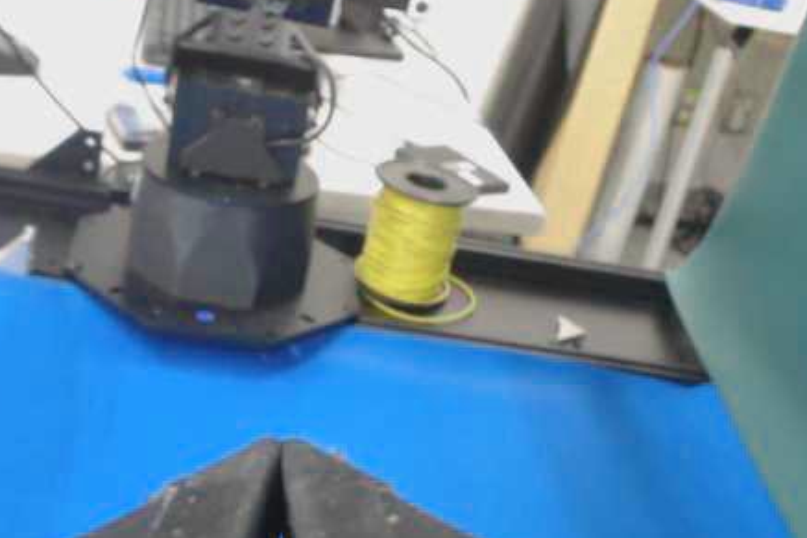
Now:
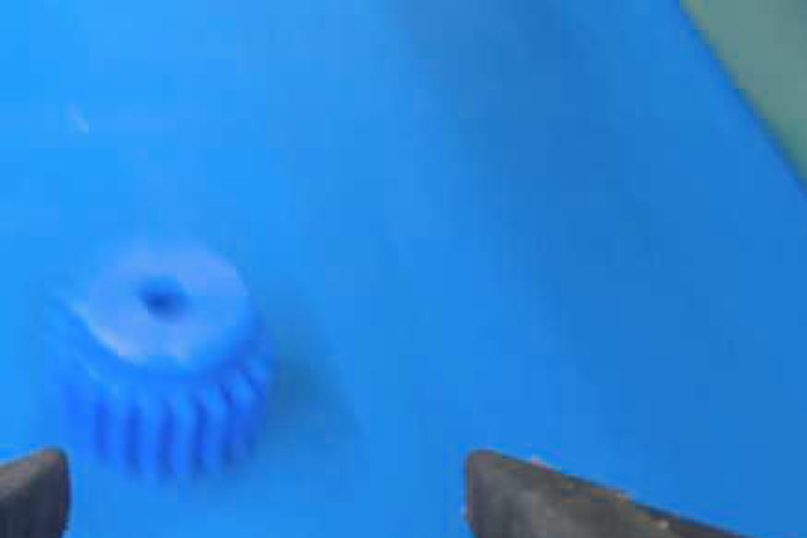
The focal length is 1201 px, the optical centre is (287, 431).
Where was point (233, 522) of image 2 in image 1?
out of view
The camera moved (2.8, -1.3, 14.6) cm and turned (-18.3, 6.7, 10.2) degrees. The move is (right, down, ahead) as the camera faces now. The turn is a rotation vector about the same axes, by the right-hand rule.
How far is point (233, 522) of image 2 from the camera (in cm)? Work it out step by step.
In image 1: out of view, so can't triangulate
Estimated depth ≈ 34.0 cm
